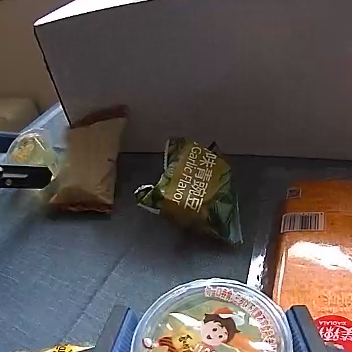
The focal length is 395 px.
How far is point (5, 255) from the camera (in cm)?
25.4
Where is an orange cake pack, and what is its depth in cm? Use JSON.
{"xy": [332, 266], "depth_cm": 18.1}
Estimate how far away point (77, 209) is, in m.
0.270
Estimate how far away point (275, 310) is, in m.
0.116
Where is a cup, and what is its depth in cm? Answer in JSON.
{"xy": [31, 151], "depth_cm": 29.1}
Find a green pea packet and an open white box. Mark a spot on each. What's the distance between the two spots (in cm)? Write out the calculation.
Green pea packet: at (198, 190), depth ≈ 21.8 cm
Open white box: at (246, 80), depth ≈ 23.8 cm
Offset in the image plane ≈ 7.7 cm
Depth offset = 23.8 − 21.8 = 2.0 cm
Straight-line distance = √(offset in the image plane² + depth offset²) = √(7.7² + 2.0²) = 8.0 cm
